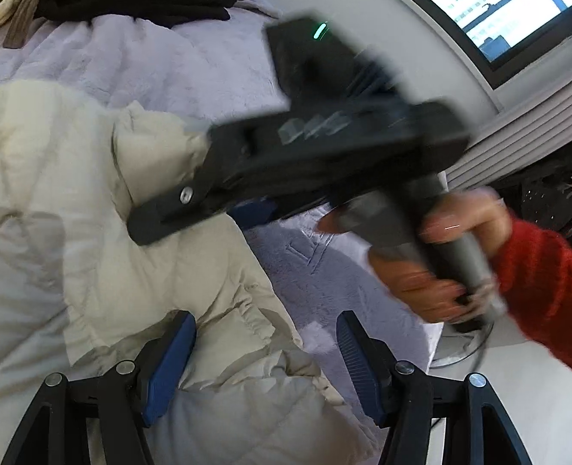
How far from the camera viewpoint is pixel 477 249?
107 mm

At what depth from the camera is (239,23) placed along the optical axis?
0.413 m

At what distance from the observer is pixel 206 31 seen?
35.2 centimetres

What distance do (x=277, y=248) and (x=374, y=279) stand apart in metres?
0.120

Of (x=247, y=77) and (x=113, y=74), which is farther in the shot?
(x=247, y=77)

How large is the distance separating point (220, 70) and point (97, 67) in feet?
0.542

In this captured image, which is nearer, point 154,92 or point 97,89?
point 97,89

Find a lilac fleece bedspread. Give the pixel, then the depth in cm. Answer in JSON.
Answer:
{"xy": [161, 65], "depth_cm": 24.1}

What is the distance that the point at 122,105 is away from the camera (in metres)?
0.183

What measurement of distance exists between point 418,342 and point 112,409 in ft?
1.081

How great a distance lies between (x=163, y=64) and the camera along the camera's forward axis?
24.2 cm

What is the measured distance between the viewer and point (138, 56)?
21.6 cm

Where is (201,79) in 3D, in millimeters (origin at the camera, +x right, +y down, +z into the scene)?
(-98, -187, 269)

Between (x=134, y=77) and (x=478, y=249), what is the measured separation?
308mm

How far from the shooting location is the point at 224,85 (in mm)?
282

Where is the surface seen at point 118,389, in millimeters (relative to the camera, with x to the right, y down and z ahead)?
(-52, 50, 60)

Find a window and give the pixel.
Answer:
[491, 4]

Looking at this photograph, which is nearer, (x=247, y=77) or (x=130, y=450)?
(x=130, y=450)

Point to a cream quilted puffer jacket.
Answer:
(28, 227)

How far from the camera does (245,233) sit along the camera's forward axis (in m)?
0.237
